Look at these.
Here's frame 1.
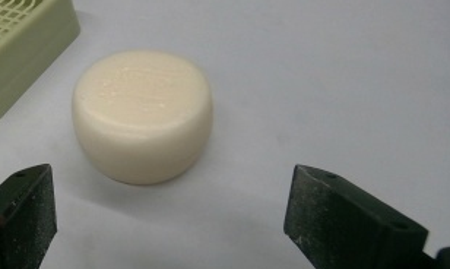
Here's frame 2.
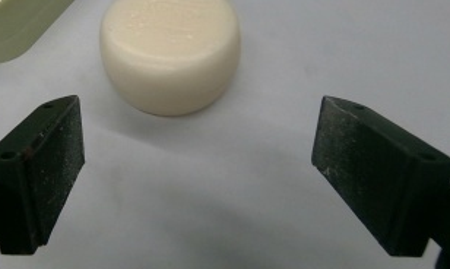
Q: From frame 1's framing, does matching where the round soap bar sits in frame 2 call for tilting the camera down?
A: Yes
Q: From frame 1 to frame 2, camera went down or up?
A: Down
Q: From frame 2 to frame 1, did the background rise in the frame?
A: No
